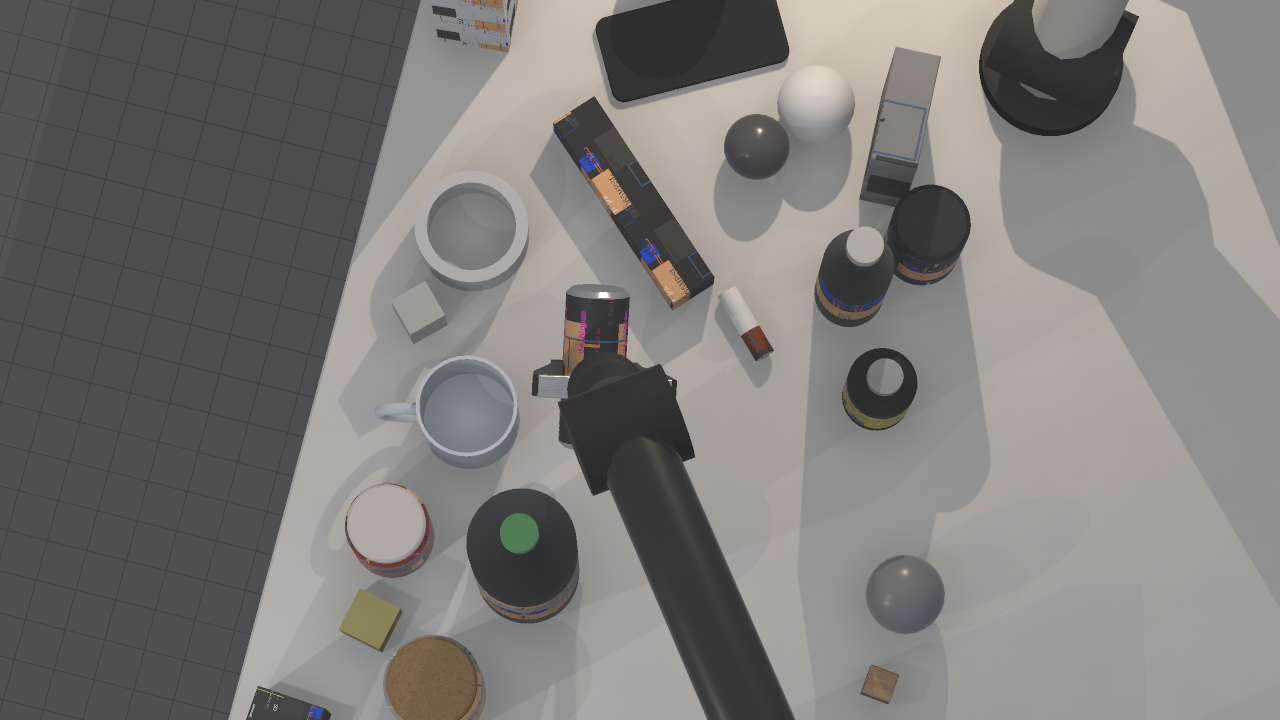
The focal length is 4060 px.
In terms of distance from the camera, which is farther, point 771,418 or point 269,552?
point 269,552

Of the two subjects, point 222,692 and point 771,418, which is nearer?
point 771,418

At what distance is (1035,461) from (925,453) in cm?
9.4

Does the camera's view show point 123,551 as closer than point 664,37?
No

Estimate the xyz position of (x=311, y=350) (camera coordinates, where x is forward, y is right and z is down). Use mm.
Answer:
(4302, -348, -10)

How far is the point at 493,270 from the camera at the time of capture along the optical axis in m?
3.45

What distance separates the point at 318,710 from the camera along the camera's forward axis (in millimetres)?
3368

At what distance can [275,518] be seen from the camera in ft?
14.02

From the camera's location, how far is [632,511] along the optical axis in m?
3.05

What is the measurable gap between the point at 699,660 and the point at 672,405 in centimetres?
21.0

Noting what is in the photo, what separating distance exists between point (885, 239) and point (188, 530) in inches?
43.17

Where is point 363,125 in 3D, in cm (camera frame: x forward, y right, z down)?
(433.9, -29.6, -25.1)

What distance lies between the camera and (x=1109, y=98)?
348.8 centimetres

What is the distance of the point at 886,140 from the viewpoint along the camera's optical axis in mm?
3334

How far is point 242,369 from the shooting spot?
14.101 feet

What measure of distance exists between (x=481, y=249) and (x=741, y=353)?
0.792 ft

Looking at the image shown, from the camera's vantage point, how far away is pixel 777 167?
3.47 meters

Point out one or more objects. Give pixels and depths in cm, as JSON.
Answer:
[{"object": "jar", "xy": [389, 530], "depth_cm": 334.9}, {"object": "can", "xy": [927, 234], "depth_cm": 337.9}]
